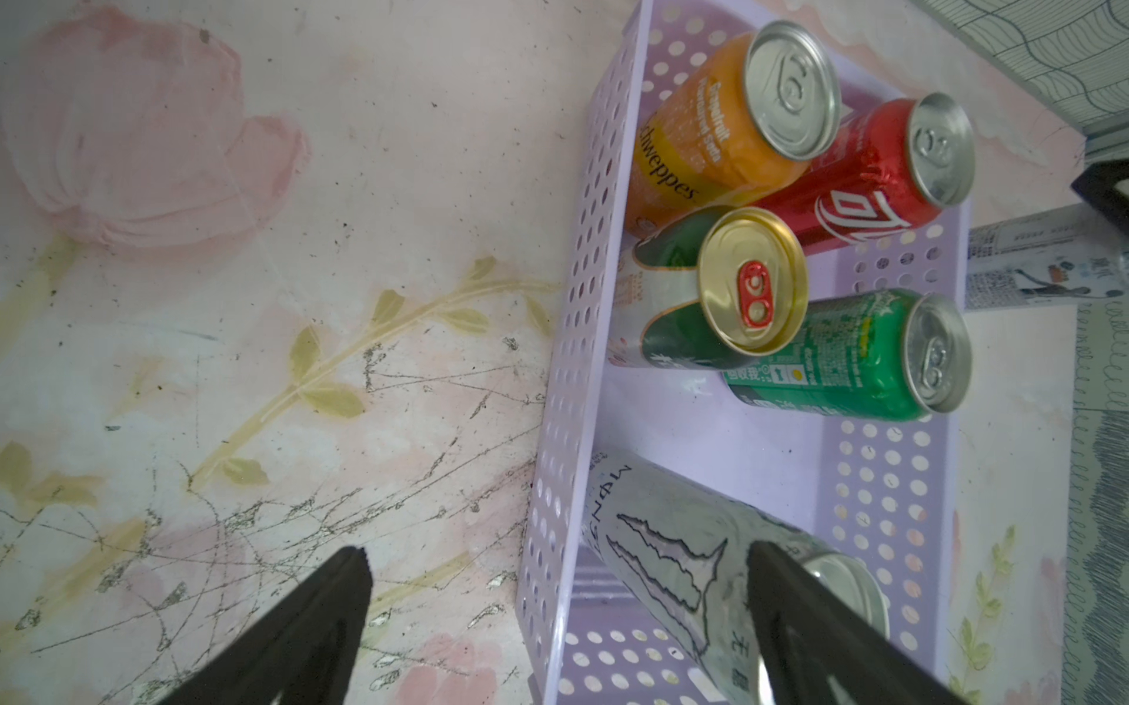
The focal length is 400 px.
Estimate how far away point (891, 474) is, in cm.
27.2
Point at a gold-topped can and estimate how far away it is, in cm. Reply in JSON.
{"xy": [711, 282], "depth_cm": 15.0}
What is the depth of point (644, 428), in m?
0.266
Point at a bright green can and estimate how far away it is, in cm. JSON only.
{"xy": [876, 358], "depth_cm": 19.0}
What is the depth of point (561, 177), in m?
0.255
